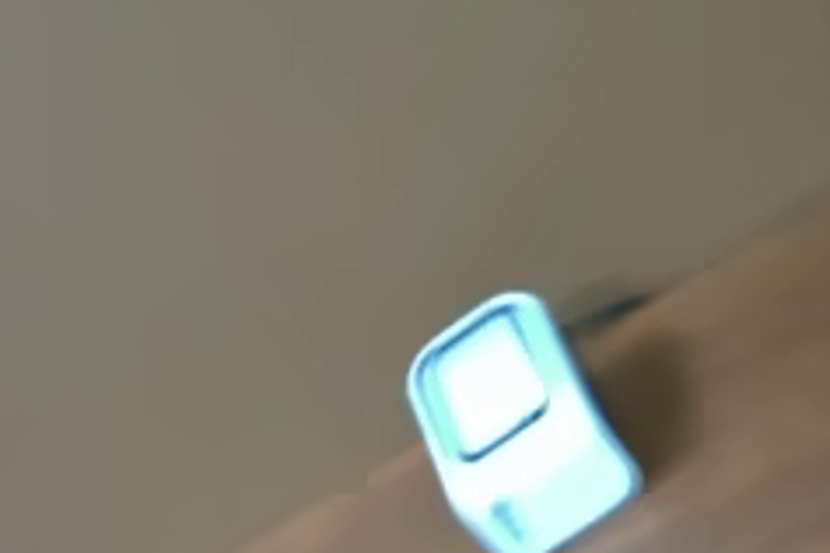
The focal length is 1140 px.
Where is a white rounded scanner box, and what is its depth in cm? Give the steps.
Location: (527, 453)
Opposite edges: (456, 326), (573, 538)
Span in pixels = sqrt((573 - 456)^2 + (538 - 326)^2) = 242 px
True span: about 13.9 cm
Depth = focal length * true span / span in pixels = 1140 * 13.9 / 242 = 65.5 cm
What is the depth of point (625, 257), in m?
0.722
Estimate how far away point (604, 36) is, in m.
0.640
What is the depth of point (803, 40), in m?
0.655
